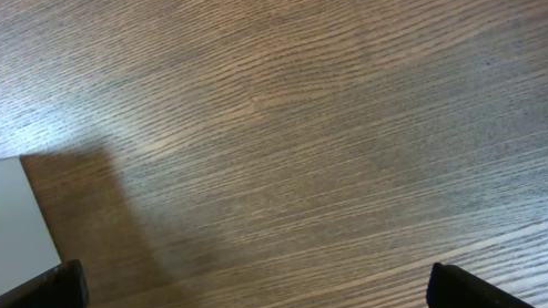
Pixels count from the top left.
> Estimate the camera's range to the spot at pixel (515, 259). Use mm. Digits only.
224
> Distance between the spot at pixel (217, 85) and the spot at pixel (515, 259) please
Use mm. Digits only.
213
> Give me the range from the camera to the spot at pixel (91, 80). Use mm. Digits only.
227
